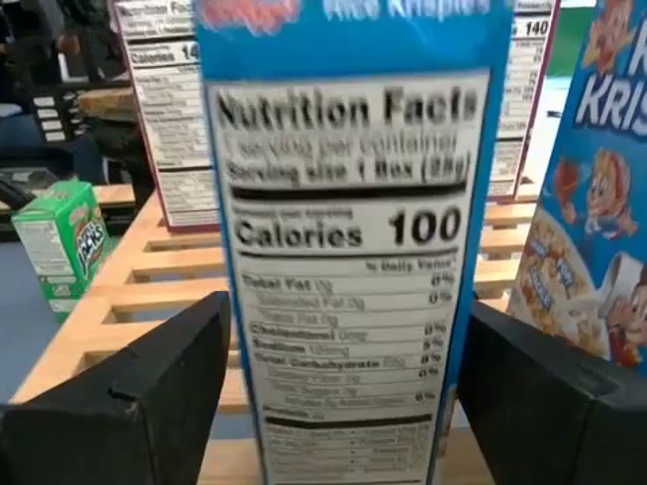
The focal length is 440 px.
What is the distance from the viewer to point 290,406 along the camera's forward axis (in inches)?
3.26

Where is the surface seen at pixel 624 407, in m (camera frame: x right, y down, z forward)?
(0.039, 0.021, 0.058)

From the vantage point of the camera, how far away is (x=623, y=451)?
0.06 meters

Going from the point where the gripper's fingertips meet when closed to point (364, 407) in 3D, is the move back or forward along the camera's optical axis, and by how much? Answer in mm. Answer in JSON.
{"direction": "back", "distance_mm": 27}

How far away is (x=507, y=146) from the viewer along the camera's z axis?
0.758 ft

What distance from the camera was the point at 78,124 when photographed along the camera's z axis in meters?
1.60

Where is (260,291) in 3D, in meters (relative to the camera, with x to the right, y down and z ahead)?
(-0.010, 0.008, 0.070)

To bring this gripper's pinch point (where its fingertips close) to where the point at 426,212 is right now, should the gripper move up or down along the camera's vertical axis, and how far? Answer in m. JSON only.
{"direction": "up", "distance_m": 0.022}

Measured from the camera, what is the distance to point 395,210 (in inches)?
2.51

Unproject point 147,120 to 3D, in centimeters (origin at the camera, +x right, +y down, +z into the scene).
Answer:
(-8.1, -5.6, 19.5)

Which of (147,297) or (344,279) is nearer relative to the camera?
(344,279)

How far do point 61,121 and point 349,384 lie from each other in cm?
186.1

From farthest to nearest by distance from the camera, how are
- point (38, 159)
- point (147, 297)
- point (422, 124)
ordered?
1. point (38, 159)
2. point (147, 297)
3. point (422, 124)

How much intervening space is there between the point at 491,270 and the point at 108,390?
167 millimetres

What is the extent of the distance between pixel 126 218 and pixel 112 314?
451 millimetres

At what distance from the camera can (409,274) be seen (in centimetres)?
6.9

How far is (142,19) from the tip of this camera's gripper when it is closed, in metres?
0.15

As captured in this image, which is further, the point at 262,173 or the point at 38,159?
the point at 38,159

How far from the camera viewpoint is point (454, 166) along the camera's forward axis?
0.06 m

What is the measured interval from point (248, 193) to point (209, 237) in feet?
0.55

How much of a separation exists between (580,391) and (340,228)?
4.1cm

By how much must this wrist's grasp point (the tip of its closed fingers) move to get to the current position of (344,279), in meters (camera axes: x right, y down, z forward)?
(-0.001, -0.012, -0.041)

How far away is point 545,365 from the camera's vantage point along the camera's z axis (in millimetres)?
71

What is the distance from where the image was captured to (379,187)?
6.2 centimetres

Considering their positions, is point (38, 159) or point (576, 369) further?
point (38, 159)

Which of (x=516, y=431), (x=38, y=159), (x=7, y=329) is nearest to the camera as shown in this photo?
(x=516, y=431)

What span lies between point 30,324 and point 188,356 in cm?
44.9
